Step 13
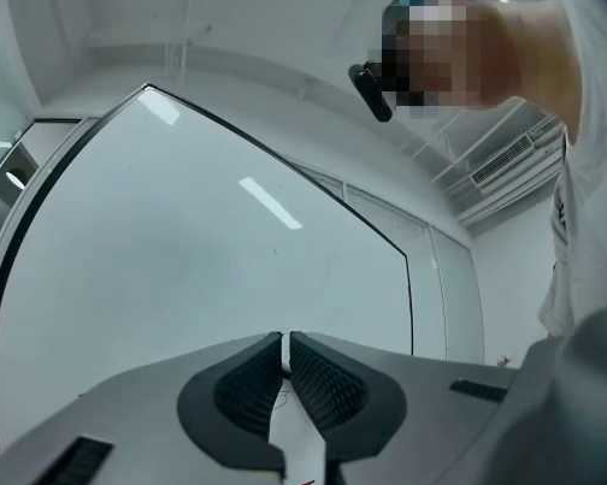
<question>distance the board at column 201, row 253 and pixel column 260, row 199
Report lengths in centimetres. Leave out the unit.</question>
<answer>17.3</answer>
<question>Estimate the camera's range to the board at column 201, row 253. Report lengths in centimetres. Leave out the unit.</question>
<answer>26.3</answer>
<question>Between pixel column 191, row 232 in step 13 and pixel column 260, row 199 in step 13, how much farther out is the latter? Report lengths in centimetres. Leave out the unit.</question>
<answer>11.5</answer>
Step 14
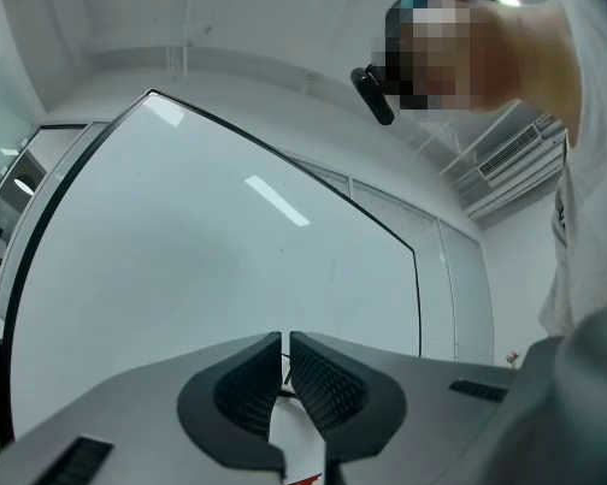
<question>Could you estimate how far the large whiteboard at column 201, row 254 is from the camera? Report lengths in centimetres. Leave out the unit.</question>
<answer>27.0</answer>
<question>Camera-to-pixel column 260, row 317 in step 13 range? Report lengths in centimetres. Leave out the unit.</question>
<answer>29.7</answer>
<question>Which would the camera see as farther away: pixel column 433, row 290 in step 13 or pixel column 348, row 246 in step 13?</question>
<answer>pixel column 433, row 290 in step 13</answer>
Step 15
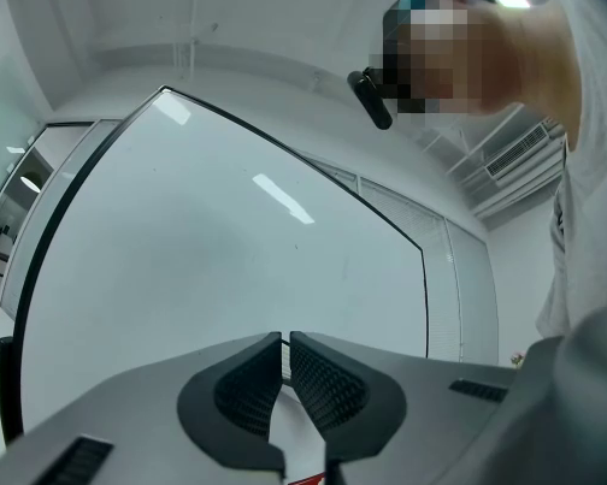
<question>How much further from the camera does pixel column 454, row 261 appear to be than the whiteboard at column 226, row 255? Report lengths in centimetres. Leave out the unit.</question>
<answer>123.5</answer>
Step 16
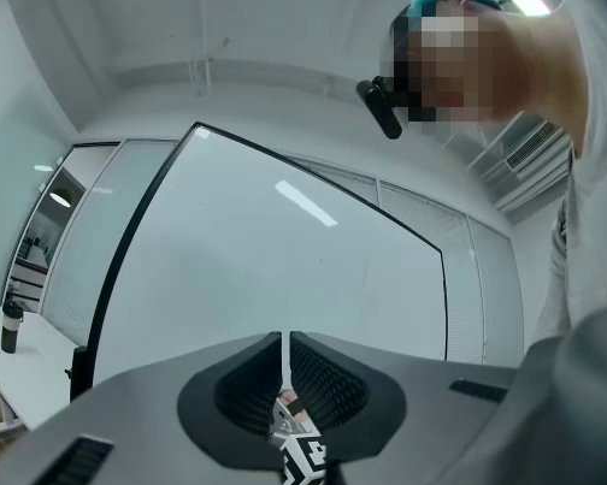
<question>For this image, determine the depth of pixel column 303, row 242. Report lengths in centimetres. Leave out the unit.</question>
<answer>43.8</answer>
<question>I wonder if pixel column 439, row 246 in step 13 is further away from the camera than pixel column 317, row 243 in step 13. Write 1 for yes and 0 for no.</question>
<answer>1</answer>
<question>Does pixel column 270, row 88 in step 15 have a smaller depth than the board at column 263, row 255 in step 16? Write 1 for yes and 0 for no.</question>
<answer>0</answer>
